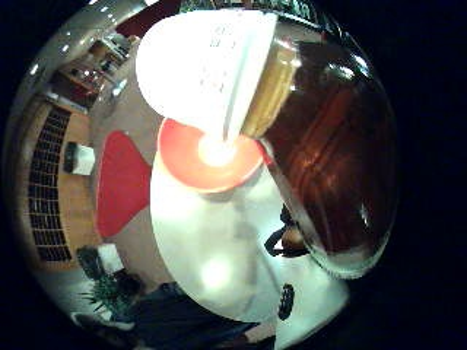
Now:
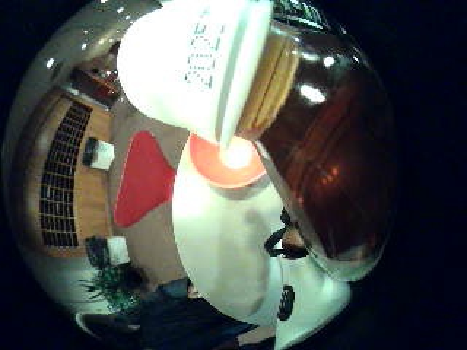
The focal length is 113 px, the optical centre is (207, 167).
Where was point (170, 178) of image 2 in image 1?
[148, 180]
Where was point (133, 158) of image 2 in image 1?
[108, 162]
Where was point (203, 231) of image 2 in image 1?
[187, 238]
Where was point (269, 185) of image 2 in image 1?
[255, 184]
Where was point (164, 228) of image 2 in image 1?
[152, 231]
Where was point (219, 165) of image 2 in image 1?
[197, 167]
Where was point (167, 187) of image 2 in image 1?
[146, 190]
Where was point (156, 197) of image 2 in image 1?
[138, 201]
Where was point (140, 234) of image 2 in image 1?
[130, 239]
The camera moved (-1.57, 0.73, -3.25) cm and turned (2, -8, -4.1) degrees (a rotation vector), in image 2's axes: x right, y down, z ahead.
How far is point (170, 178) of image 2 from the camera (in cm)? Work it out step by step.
Match in image 1: (148, 180)
Lens distortion: small
Without the rotation = (148, 180) rotated by (-2, 8, 4.1) degrees = (166, 180)
Disparity in x = 166 - 170 = -4 px, too small to triangulate
Depth ≈ 72.1 cm
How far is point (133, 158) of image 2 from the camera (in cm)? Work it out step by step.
Match in image 1: (108, 162)
Lens distortion: too large to triangulate
Depth ≈ 49.0 cm
